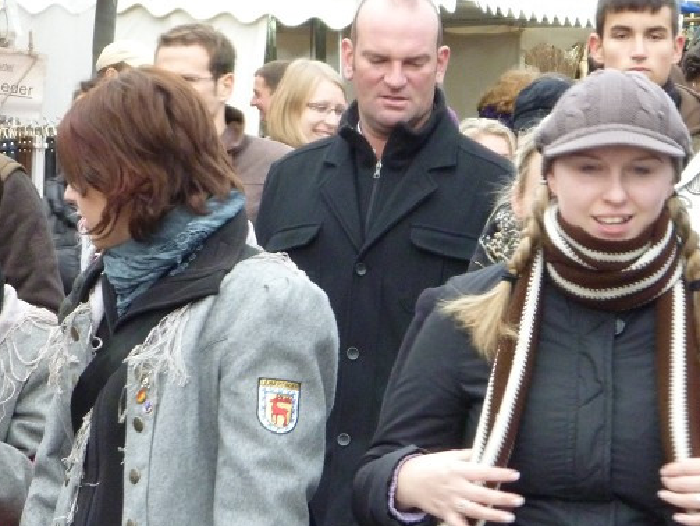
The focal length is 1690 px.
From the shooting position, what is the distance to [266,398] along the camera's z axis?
10.4ft

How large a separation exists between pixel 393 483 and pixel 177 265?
63cm

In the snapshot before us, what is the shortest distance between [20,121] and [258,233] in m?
4.76

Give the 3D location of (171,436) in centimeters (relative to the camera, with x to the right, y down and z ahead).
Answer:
(-34, 33, 320)

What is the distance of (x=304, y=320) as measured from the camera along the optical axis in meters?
3.25

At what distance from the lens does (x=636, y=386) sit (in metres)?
2.98

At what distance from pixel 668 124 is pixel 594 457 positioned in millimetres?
616

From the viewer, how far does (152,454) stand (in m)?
3.19

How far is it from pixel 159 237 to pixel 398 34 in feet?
4.94

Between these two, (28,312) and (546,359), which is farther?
(28,312)

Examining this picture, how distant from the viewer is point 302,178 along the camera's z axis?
15.6 feet

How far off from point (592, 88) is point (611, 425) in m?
0.61

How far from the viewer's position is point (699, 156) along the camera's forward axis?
5000 millimetres

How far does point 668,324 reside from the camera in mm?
2983

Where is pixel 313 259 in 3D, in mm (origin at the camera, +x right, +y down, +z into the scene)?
(-99, -9, 4608)

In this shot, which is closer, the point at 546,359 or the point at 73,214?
the point at 546,359

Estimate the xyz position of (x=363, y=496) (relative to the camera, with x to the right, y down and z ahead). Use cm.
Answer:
(3, 43, 310)

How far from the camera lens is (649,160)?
3.03 m

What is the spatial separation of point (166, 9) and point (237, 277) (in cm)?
1035

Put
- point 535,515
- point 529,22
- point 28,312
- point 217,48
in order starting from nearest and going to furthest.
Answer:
point 535,515
point 28,312
point 217,48
point 529,22

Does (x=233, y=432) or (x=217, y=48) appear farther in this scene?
(x=217, y=48)

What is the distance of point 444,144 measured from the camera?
466cm

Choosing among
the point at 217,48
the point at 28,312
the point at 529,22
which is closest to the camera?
the point at 28,312
